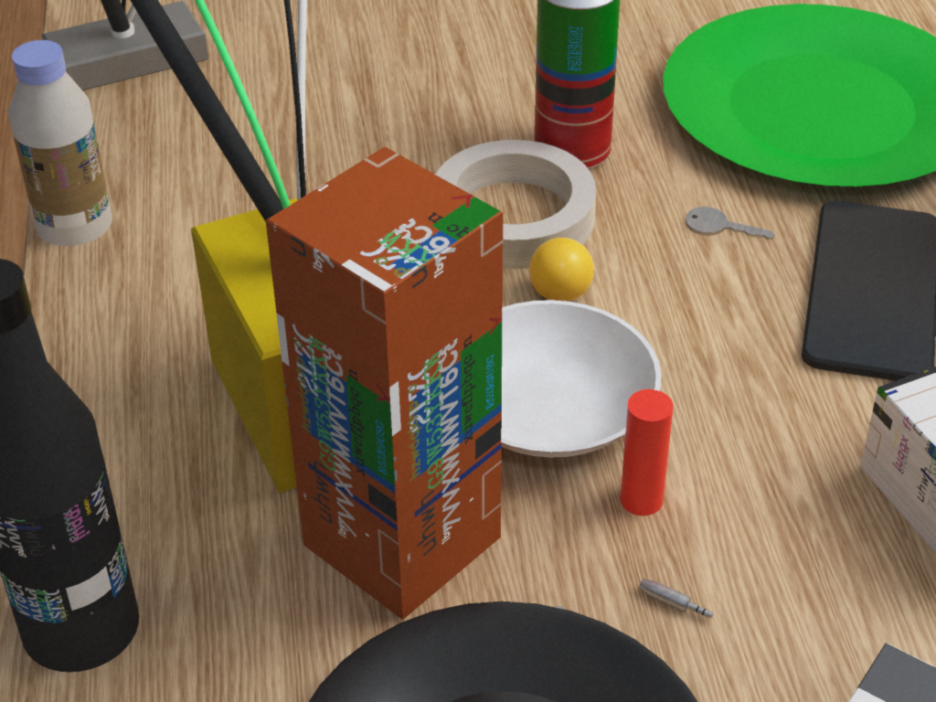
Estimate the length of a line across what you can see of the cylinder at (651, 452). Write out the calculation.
Real size: about 2.2 cm
Edges: (624, 450), (667, 454)
Size in the image = sqrt((667 - 624)^2 + (454 - 450)^2) = 43 px
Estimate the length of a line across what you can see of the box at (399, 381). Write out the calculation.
Real size: about 10.5 cm
Edges: (286, 395), (501, 370)
Size in the image = sqrt((501 - 286)^2 + (395 - 370)^2) = 216 px
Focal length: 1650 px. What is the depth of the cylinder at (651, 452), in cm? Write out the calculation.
Distance = focal length * real size / size in the image = 1650 * 2.2 / 43 = 84.4 cm
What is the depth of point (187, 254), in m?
1.064
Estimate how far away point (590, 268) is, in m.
1.008
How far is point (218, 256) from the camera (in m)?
0.898
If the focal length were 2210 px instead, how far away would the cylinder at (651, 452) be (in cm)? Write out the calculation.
Distance = focal length * real size / size in the image = 2210 * 2.2 / 43 = 113.1 cm
